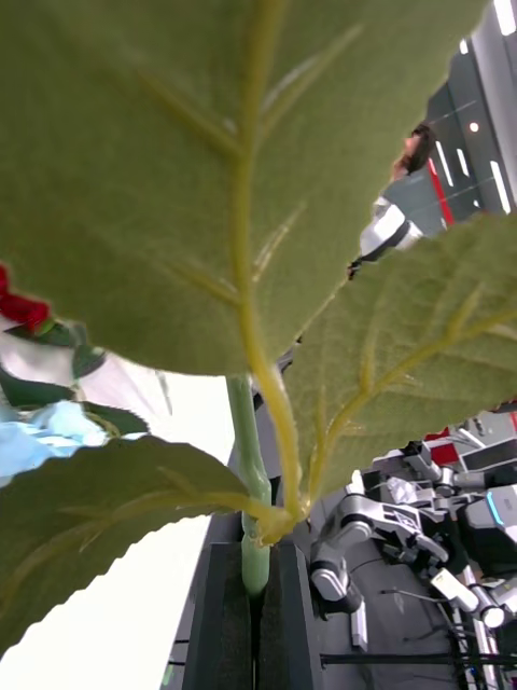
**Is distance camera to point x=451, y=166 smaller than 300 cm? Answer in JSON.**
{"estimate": false}

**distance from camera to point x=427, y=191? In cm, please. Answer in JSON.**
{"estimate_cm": 568.4}

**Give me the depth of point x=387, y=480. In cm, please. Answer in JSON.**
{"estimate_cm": 439.3}

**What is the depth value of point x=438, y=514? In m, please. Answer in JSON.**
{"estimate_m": 1.816}

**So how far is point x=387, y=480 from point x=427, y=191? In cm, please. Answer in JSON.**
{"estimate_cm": 384.5}

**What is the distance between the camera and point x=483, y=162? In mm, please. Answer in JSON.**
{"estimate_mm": 5282}

